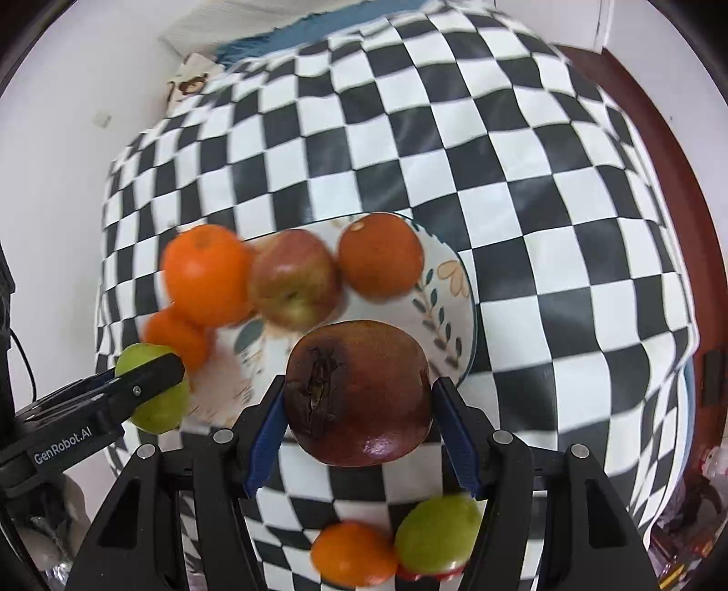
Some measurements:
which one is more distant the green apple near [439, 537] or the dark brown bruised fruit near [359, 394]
the green apple
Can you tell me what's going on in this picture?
A black robot gripper holds a dark brown round fruit above a table with a checkered cloth, where more fruit sits on and around a patterned plate, while another robot arm at the left holds a green fruit.
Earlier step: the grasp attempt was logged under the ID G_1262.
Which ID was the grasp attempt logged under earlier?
The grasp attempt was logged under the ID G_1262.
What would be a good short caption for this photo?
Robot gripper holding dark fruit
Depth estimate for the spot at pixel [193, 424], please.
21.3 centimeters
